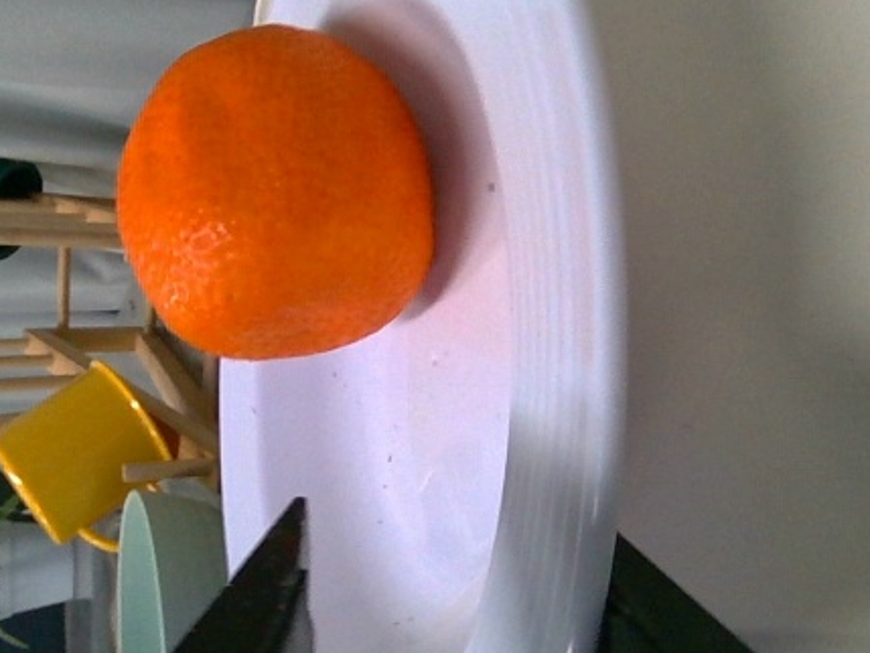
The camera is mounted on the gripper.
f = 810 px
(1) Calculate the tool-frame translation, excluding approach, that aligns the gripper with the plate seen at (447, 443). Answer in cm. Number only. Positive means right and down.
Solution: (1.4, 4.5)
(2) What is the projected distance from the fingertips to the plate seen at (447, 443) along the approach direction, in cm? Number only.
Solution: 7.4
